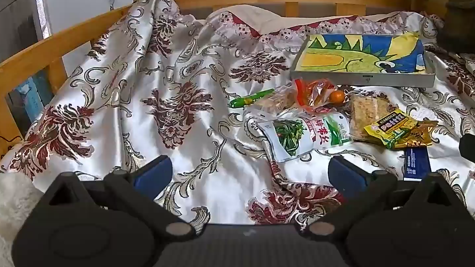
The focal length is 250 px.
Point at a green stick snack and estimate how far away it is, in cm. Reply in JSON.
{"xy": [293, 138], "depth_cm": 36.9}
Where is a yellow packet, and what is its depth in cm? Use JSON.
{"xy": [397, 123], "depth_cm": 36.3}
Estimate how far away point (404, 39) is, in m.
0.62
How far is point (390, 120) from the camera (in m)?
0.37
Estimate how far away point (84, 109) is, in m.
0.34
